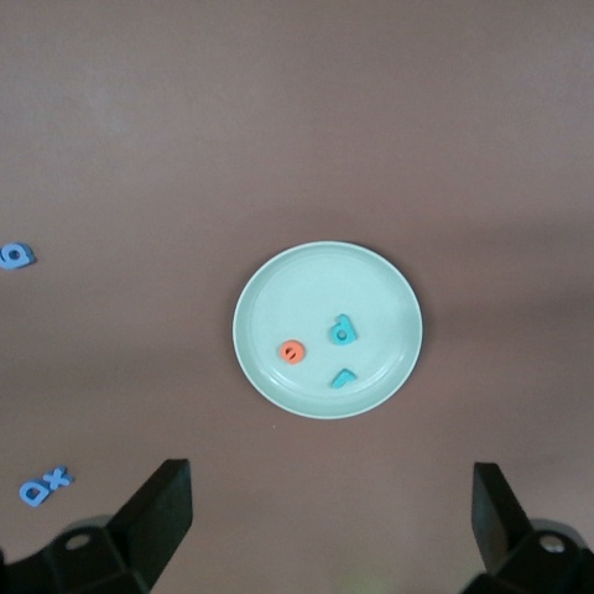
Judging by the image, how wide do you think the mint-green plate is (centimetres)? 19.7cm
